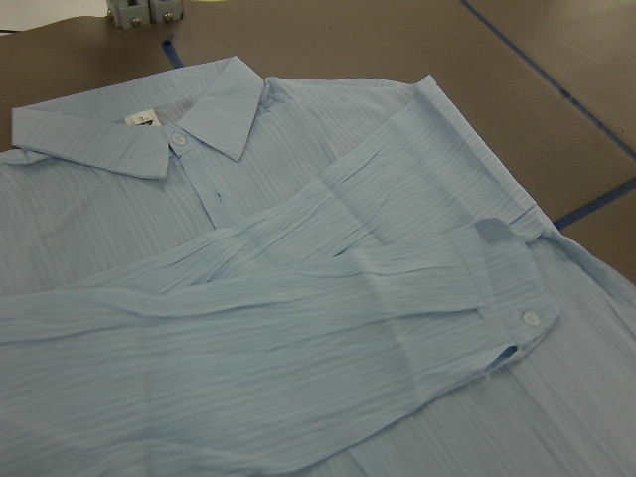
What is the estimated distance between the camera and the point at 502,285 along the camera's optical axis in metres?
0.375

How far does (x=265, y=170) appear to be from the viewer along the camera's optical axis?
0.397 meters

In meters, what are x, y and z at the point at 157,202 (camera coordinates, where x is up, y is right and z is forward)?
(0.030, -0.125, 0.360)

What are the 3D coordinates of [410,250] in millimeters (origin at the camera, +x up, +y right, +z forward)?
(-8, 76, 379)

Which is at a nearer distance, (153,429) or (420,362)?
(153,429)

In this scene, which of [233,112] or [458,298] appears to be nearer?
[458,298]

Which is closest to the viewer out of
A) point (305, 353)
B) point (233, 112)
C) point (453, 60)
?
point (305, 353)

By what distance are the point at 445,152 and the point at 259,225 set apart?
0.207 metres

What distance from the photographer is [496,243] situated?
39.8cm

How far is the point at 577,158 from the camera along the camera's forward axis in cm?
48.3

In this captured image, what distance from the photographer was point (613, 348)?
0.363 metres

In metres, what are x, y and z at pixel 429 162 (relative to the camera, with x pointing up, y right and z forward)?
(0.075, 0.106, 0.442)

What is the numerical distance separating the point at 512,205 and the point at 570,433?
0.643 ft

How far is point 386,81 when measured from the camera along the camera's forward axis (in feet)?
1.611

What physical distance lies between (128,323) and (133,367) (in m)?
0.030

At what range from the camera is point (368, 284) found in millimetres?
350

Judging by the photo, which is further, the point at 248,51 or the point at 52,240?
the point at 248,51

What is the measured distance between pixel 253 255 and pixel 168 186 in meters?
0.094

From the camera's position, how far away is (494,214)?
41.8 centimetres

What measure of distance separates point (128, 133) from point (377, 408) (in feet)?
0.972

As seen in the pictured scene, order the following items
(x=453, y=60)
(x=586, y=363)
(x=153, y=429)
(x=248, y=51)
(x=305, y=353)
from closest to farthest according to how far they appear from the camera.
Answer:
(x=153, y=429), (x=305, y=353), (x=586, y=363), (x=248, y=51), (x=453, y=60)

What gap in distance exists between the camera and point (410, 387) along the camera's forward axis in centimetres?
31.5

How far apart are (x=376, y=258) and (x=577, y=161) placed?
0.270m
